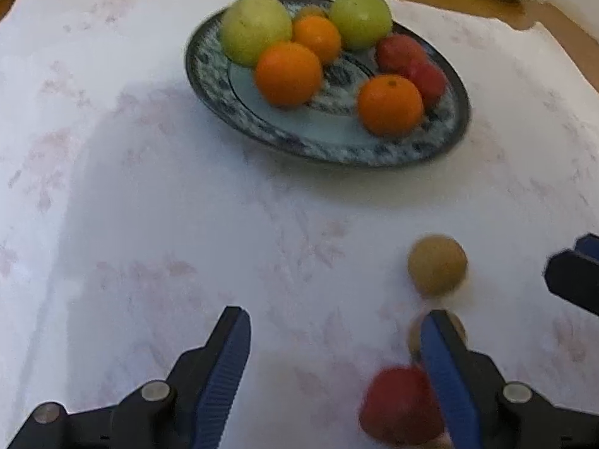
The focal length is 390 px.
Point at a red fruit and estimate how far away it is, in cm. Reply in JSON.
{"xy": [399, 414], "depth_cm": 11.1}
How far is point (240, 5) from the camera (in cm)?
18.7
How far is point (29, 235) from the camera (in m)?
0.132
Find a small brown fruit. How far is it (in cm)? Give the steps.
Pixel: (438, 263)
Edge pixels: (424, 238), (450, 291)
Size in the image = sqrt((450 - 424)^2 + (291 - 238)^2) = 59 px
Physical size ≈ 2.5 cm
Depth = focal length * physical size / size in the image = 390 * 2.5 / 59 = 16.5 cm
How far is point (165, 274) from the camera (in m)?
0.142
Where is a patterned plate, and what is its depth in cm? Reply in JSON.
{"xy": [326, 132], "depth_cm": 20.1}
